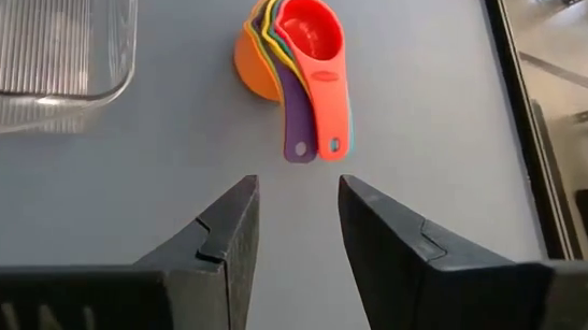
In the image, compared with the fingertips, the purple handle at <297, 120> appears higher.
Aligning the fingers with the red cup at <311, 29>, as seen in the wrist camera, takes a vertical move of 37 millimetres up.
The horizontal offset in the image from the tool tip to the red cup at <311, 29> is 18 millimetres right.
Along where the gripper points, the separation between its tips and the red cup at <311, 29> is 207 millimetres.
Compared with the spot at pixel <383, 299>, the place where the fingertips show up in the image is higher.
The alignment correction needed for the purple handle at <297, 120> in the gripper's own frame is 5 millimetres right and 24 millimetres down.
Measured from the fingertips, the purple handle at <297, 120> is 154 millimetres away.
